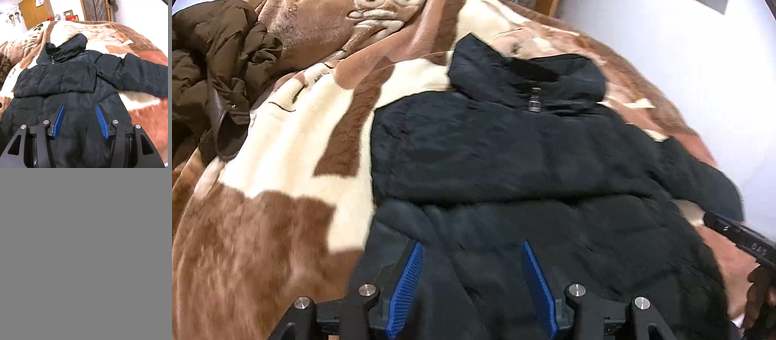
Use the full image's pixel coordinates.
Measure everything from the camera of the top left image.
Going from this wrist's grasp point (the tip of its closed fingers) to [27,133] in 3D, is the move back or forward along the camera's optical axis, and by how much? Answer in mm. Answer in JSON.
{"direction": "back", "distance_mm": 77}

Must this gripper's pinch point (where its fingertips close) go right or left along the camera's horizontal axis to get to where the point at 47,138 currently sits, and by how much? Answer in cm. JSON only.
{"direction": "left", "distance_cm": 2.5}

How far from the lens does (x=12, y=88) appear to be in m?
0.36

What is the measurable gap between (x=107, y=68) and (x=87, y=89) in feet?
0.33

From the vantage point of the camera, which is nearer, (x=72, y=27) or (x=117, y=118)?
(x=117, y=118)

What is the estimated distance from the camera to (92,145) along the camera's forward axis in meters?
0.13

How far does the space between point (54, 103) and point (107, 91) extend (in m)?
0.16

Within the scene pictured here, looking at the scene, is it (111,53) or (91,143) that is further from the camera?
(111,53)

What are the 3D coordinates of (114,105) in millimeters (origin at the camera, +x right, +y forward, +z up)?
(76, 181, -52)

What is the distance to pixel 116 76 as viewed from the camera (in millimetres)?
223

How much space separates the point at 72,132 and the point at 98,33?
2.451 feet

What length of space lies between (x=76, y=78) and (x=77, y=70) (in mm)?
33

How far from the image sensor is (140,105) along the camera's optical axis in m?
0.19

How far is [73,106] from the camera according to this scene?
0.670 ft

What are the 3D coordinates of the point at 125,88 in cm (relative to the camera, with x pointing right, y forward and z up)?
(12.4, 21.5, -1.2)

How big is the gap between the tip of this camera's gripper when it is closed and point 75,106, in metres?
0.08

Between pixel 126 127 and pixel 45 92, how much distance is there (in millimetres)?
253

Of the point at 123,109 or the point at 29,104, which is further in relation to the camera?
the point at 29,104

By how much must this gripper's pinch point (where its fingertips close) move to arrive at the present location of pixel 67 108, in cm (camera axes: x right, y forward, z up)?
(-3.9, 7.5, -2.6)

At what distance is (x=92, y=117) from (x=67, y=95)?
3.98 inches

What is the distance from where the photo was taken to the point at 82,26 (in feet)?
2.33

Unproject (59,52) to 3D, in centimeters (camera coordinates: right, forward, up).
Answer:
(-11.5, 33.9, 14.6)

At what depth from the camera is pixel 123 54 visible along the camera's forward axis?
342 mm

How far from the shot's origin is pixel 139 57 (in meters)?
0.23

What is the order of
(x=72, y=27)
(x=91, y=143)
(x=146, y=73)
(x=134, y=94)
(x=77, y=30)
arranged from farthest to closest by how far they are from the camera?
(x=72, y=27) > (x=77, y=30) > (x=134, y=94) > (x=146, y=73) > (x=91, y=143)

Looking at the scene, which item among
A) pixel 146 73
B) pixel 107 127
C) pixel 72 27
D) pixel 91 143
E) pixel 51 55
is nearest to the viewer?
pixel 107 127

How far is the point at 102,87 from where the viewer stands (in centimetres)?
23.0
